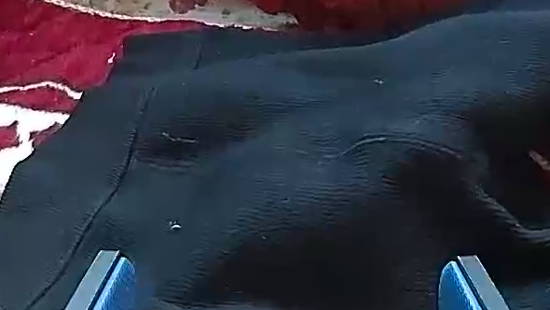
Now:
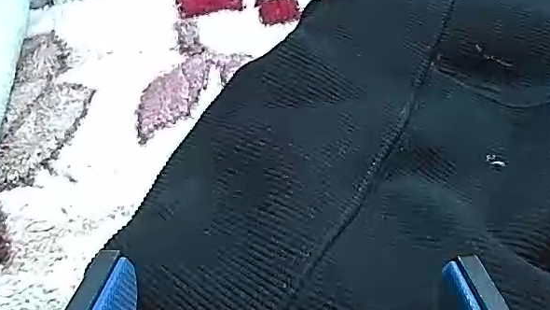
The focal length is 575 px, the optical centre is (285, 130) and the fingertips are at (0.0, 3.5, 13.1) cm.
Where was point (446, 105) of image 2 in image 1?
[140, 189]
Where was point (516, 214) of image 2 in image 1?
[176, 266]
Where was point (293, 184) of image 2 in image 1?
[22, 279]
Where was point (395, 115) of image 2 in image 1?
[92, 209]
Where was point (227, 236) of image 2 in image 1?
out of view
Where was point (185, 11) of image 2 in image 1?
out of view
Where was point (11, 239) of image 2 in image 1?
out of view
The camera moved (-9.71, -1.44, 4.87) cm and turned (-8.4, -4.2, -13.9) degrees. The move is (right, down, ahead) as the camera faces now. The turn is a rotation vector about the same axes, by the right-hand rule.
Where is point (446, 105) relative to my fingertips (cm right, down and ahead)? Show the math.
In image 1: (140, 189)
Lens distortion: small
Without the rotation = (140, 189) rotated by (8.4, 4.2, 13.9) degrees = (184, 74)
Parallax in x = 184 - 446 = -262 px
Pixels from centre = 184 - 285 = -101 px
Depth = (focal length * move right - pixels from centre * move ahead) / parallax = (575 * (-9.71) - (-101) * 4.87) / (-262) = (-5583.25 - (-491.87)) / (-262) = -5091.38 / (-262) = 19.4 cm
Right of the camera: about 5.6 cm
Down from the camera: about -0.9 cm
Offset = (right, down, depth) - fingertips = (5.6, -0.9, 19.4) - (0.0, 3.5, 13.1) = (5.6, -4.4, 6.3) cm
If I closed now, would that point be between the fingertips? no
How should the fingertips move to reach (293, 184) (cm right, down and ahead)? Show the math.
In image 1: (22, 279)
Lens distortion: too large to triangulate
Estimated depth: about 15.8 cm
Right of the camera = (x - centre x) * depth / focal length = (293 - 285) * 15.8 / 575 = 0.2 cm
Down from the camera = (y - centre y) * depth / focal length = (184 - 130) * 15.8 / 575 = 1.5 cm
Offset = (right, down, depth) - fingertips = (0.2, 1.5, 15.8) - (0.0, 3.5, 13.1) = (0.2, -2.0, 2.7) cm
If I closed now, would that point be between the fingertips? no
